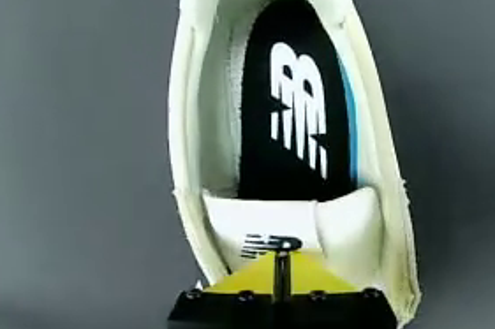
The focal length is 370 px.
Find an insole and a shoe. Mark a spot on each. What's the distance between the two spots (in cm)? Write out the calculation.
Insole: pixel (291, 99), depth ≈ 13.9 cm
Shoe: pixel (280, 138), depth ≈ 14.4 cm
Gap across the image ≈ 1.5 cm
Depth gap = 14.4 - 13.9 = 0.5 cm
Total distance = sqrt(gap across the image^2 + depth gap^2) = sqrt(1.5^2 + 0.5^2) = 1.6 cm
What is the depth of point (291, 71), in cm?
13.7
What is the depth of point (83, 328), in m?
0.205
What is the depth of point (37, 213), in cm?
20.5
